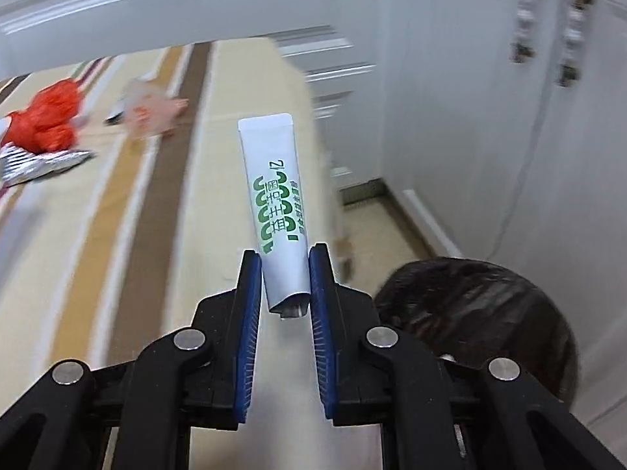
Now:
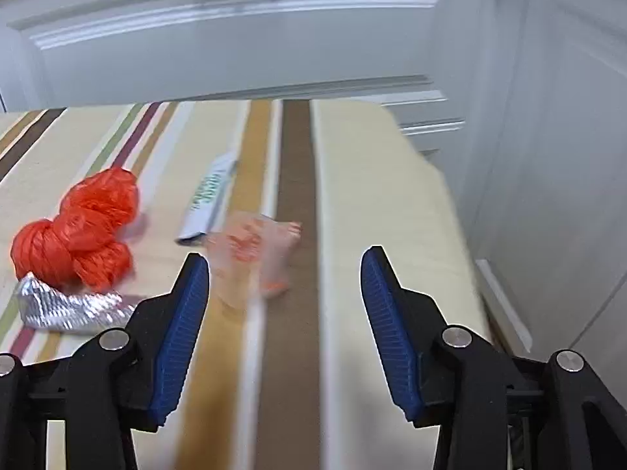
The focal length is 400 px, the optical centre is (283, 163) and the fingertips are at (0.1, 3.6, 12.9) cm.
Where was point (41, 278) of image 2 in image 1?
[16, 143]
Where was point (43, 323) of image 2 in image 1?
[14, 175]
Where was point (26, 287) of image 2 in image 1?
[5, 151]
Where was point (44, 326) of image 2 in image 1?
[15, 177]
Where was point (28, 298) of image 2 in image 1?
[5, 159]
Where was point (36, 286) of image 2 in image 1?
[12, 150]
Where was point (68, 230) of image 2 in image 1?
[34, 113]
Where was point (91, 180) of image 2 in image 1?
[50, 88]
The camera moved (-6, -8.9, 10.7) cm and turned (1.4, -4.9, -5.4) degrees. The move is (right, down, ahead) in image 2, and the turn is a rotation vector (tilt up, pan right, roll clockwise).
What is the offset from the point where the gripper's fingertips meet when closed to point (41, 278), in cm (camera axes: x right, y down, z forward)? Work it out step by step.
In image 1: (16, 143)
Lens distortion: too large to triangulate
Depth by eye ≈ 18.3 cm
Right of the camera ≈ -13.2 cm
Down from the camera ≈ 6.3 cm
From the fingertips = (right, down, depth) − fingertips = (-13.2, 6.3, 18.3) − (0.1, 3.6, 12.9) = (-13.3, 2.7, 5.4) cm
Between the fingers? no
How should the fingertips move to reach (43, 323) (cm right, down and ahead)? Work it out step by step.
In image 1: (14, 175)
Lens distortion: too large to triangulate
Depth by eye ≈ 17.5 cm
Right of the camera ≈ -13.0 cm
Down from the camera ≈ 8.7 cm
From the fingertips = (right, down, depth) − fingertips = (-13.0, 8.7, 17.5) − (0.1, 3.6, 12.9) = (-13.1, 5.1, 4.6) cm
Between the fingers? no
